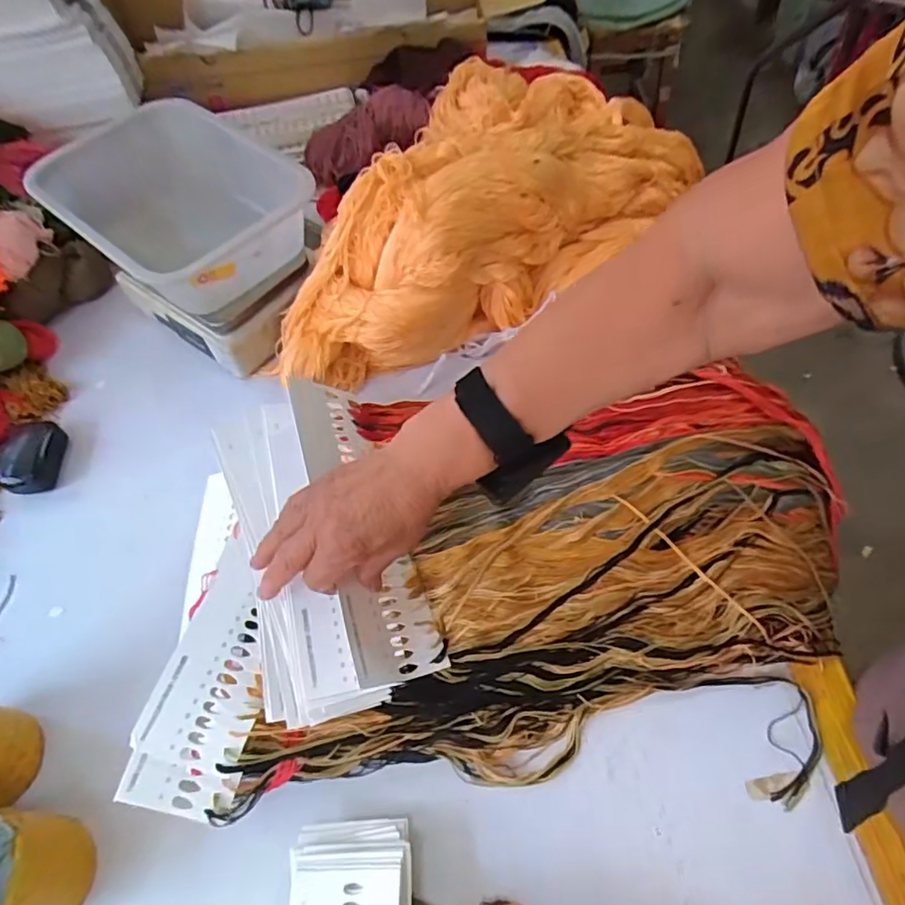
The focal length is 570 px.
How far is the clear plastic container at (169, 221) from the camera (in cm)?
62.3
